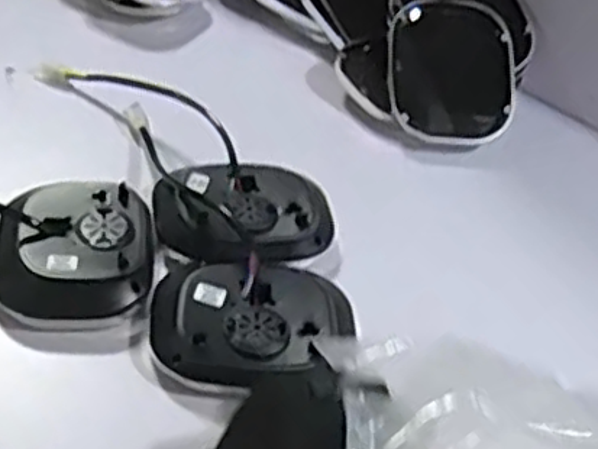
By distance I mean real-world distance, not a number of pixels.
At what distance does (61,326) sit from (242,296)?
127 millimetres

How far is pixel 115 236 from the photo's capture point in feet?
1.960

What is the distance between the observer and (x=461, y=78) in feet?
3.173

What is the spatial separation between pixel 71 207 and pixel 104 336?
0.110 m

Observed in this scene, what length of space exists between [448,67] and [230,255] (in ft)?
1.531

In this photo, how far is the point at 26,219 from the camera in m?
0.603

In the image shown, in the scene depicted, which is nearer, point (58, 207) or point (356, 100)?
point (58, 207)

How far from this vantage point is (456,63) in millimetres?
983

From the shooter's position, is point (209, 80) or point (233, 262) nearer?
point (233, 262)

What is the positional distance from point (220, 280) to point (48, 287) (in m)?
0.119

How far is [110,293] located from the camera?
56.9cm

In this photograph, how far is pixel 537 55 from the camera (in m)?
0.858

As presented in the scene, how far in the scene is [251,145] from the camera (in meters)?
0.884

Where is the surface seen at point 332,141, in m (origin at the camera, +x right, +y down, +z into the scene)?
(0.031, -0.081, 0.844)

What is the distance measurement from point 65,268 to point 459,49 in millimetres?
592

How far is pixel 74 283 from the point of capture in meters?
0.566

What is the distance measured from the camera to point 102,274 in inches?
22.34

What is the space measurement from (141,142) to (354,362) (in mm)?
341

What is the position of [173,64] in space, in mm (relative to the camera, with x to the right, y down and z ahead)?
(-137, -172, 919)

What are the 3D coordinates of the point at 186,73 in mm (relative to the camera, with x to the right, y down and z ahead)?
(-123, -162, 916)

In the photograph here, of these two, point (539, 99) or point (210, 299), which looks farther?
point (539, 99)
